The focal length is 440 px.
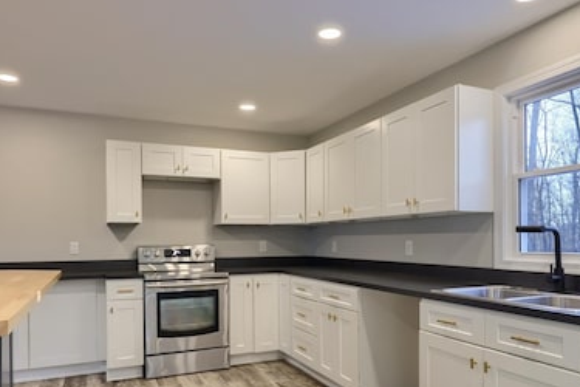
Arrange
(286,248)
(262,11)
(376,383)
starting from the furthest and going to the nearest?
(286,248)
(376,383)
(262,11)

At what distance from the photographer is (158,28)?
266 centimetres

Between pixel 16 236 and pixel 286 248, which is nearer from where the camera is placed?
pixel 16 236

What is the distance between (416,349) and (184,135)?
308cm

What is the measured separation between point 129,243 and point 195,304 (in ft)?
3.24

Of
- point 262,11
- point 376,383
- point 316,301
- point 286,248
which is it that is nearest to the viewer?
point 262,11

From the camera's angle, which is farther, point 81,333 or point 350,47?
point 81,333

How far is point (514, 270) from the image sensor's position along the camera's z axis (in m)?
2.58

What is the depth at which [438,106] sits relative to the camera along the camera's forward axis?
2798mm

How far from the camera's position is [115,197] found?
4.04 m

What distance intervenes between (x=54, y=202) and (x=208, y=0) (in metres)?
2.67

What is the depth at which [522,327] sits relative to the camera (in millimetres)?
1779

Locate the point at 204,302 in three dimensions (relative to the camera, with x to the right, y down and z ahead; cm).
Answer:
(-77, 100, 389)

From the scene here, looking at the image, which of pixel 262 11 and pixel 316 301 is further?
pixel 316 301

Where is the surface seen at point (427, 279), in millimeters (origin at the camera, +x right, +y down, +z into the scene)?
(967, 612, 3010)

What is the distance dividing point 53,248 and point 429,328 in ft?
11.3

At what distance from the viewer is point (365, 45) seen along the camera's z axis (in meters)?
2.90

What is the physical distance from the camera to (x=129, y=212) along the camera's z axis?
13.4ft

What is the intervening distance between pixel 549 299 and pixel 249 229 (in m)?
3.16

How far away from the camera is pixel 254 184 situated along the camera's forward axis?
14.9 ft

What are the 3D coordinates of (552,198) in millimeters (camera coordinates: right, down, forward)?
(1512, 42, 2516)

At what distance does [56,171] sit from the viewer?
411 cm

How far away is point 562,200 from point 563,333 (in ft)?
3.60
